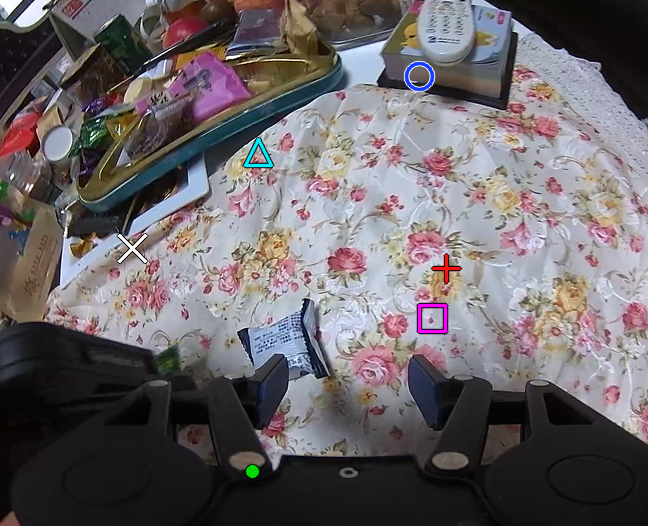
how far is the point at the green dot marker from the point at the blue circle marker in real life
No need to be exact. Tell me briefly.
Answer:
roughly 33 centimetres
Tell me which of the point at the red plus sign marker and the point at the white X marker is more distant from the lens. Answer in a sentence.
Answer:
The point at the white X marker is the farther one.
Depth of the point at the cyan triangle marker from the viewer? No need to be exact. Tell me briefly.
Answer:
Somewhere near 28 centimetres.
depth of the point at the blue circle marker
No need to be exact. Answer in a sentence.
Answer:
The point at the blue circle marker sits about 28 centimetres away.
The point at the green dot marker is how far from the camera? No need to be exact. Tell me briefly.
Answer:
Depth: 5 centimetres.
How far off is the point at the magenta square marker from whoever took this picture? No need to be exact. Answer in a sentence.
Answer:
It's 21 centimetres away.
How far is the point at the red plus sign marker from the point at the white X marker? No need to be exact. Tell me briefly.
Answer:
Best guess: 27 centimetres.
